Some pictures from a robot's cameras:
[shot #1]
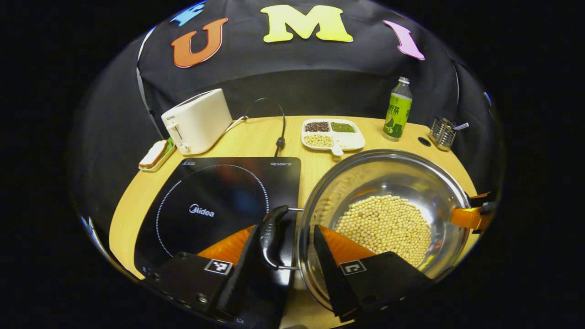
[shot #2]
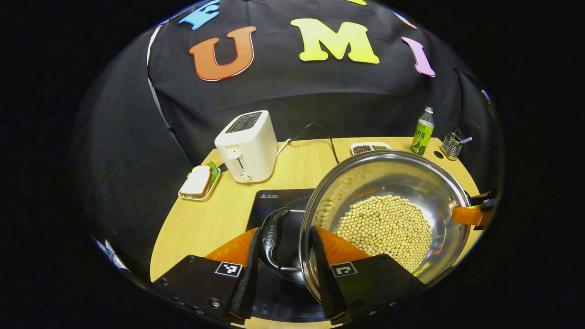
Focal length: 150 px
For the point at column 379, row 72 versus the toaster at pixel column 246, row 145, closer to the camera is the toaster at pixel column 246, row 145.
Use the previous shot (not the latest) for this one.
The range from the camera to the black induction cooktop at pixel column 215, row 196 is 189mm.
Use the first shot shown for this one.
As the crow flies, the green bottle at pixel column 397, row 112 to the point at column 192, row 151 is 554mm.
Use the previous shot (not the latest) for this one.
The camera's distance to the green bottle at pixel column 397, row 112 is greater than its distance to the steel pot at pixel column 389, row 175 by 70mm.
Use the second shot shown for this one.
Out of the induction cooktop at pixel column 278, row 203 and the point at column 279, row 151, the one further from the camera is the point at column 279, row 151.
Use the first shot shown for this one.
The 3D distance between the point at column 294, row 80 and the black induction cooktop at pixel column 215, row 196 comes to 517mm.
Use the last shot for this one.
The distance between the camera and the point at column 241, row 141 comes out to 305mm.
